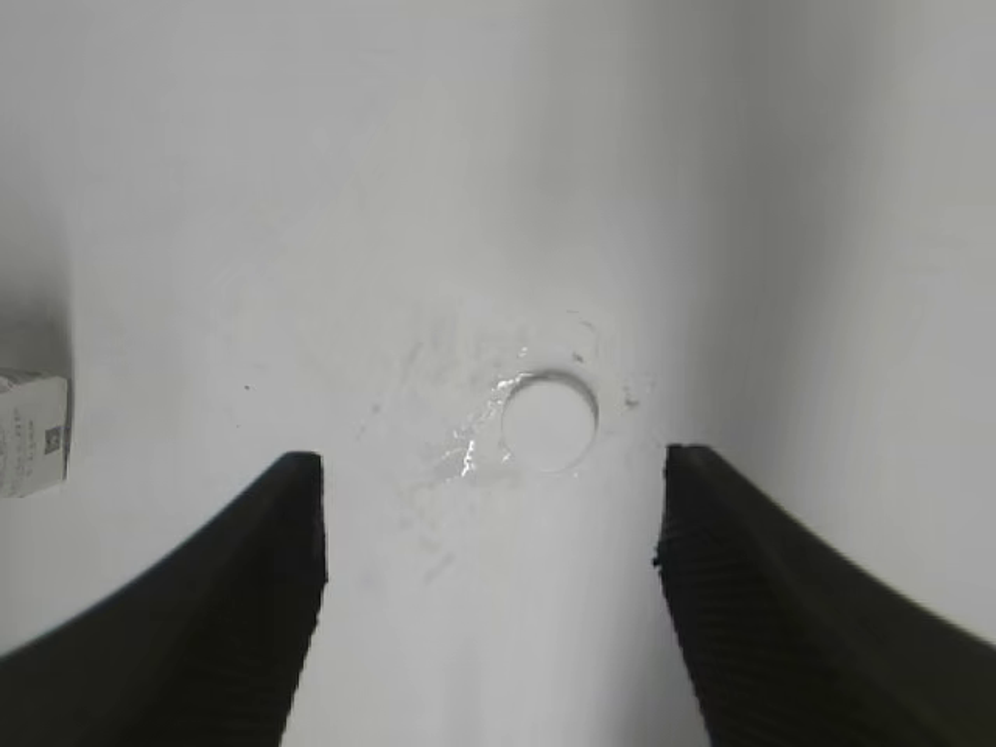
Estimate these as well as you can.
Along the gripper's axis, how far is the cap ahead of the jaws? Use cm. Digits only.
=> 17.5
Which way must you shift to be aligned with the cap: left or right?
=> right
